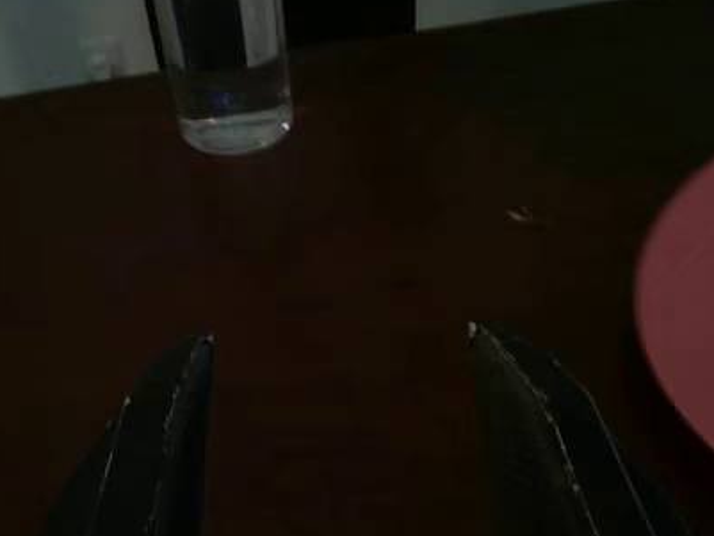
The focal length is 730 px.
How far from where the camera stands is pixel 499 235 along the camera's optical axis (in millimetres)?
334

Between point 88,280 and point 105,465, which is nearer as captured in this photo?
point 105,465

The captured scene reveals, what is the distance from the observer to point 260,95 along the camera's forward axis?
38.2cm

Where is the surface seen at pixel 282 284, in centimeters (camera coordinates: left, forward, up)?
(3.3, 31.2, -0.7)

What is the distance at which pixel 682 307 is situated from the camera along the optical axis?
27.8 centimetres

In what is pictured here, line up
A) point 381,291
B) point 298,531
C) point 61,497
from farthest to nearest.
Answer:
point 381,291
point 298,531
point 61,497

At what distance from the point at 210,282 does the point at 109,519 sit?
25.1 centimetres

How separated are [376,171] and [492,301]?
0.11m

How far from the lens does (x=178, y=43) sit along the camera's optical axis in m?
0.35

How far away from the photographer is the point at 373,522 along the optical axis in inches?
8.78

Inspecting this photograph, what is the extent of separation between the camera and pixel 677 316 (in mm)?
274

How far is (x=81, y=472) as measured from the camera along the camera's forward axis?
7.5cm

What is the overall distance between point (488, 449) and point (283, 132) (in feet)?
1.08

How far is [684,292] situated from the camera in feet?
0.93

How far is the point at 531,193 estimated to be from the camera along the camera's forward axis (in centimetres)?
35.6

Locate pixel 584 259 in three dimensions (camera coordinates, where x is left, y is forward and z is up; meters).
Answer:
(-0.095, 0.317, 0.004)

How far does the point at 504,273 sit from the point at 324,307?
7.8 cm

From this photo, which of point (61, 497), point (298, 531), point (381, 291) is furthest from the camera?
point (381, 291)

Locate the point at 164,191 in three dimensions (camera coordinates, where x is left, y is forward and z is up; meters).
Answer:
(0.102, 0.375, 0.041)

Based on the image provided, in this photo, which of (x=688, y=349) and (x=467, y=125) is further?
(x=467, y=125)

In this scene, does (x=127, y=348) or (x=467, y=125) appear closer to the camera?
(x=127, y=348)

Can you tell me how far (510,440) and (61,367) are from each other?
23.6 centimetres

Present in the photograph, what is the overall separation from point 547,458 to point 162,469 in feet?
0.14
